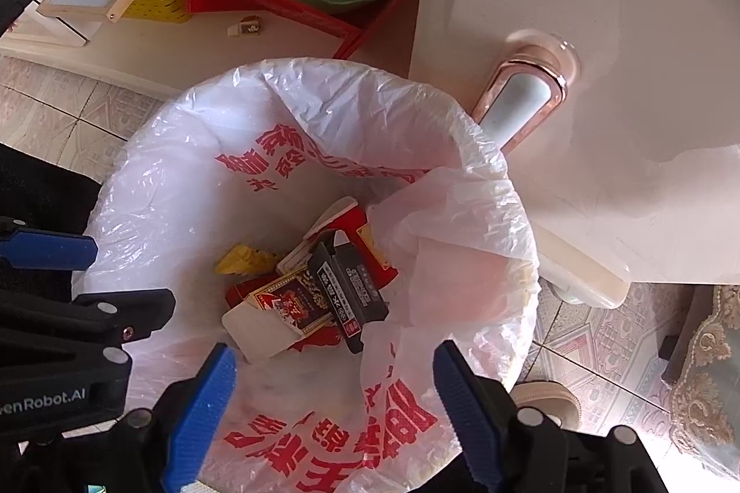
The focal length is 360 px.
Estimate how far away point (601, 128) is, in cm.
11.8
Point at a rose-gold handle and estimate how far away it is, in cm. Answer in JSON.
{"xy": [522, 104], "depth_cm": 12.1}
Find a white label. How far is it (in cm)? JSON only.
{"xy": [336, 296], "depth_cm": 31.5}
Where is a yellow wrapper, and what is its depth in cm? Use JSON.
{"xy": [246, 259], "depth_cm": 32.2}
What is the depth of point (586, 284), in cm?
28.2
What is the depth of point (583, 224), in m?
0.219
